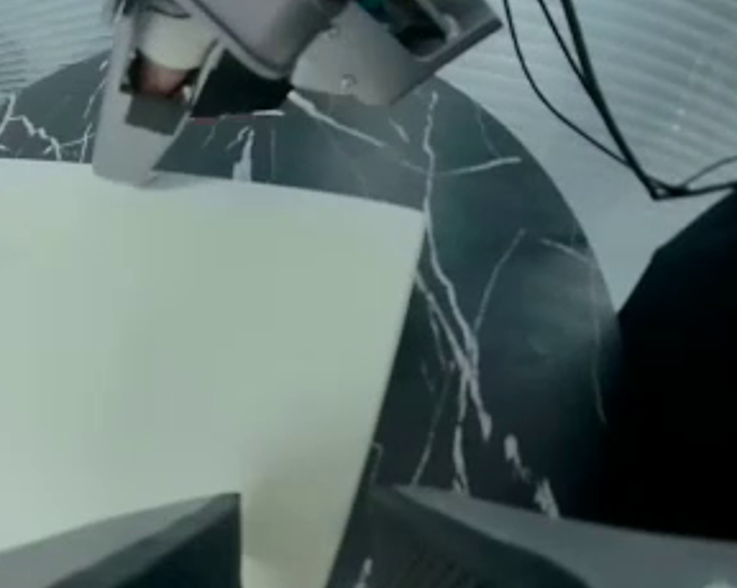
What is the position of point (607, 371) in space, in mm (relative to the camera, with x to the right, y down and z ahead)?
(148, 46, 226)

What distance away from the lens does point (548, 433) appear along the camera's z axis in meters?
0.207

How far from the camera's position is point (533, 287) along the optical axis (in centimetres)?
24.9

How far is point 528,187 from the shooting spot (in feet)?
0.947

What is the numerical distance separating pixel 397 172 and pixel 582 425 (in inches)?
8.27

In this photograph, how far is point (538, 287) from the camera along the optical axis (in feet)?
0.817

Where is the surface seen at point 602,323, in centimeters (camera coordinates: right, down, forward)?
(15.2, 1.8, 24.0)

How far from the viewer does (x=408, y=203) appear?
0.277m

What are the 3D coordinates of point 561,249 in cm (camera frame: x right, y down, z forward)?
(13.5, -3.1, 26.4)

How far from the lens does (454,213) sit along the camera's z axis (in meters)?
0.274

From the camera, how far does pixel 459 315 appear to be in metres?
0.237

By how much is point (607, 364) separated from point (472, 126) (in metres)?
0.212

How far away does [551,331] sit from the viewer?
0.772 ft

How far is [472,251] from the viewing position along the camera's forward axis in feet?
0.850
